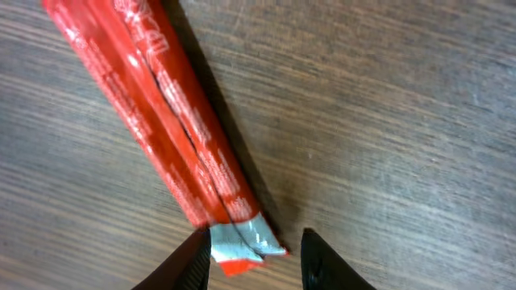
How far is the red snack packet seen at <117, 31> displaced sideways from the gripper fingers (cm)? 3.7 cm left
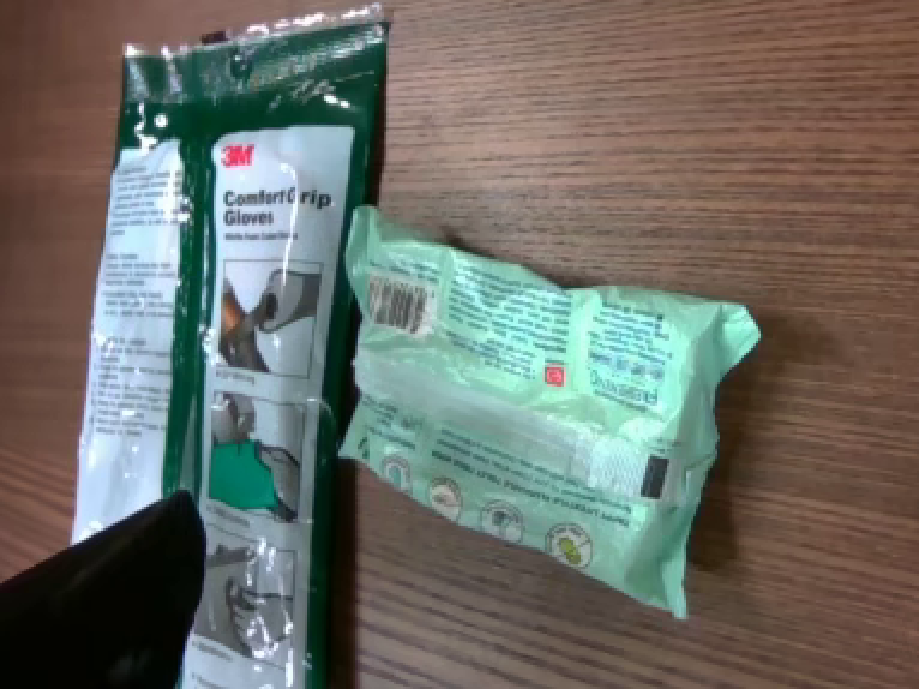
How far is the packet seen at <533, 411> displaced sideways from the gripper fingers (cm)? 1.2 cm left
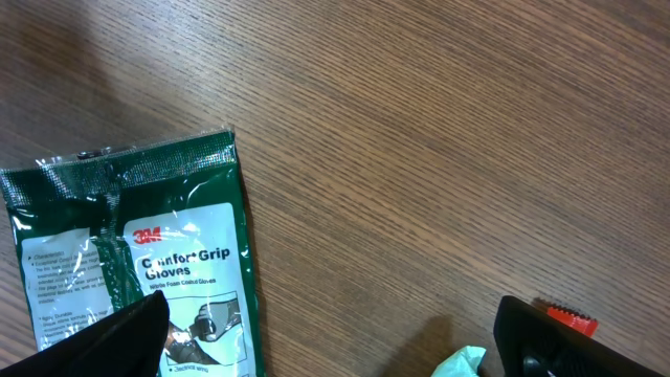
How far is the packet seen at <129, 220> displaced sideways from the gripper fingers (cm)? 11.2 cm left
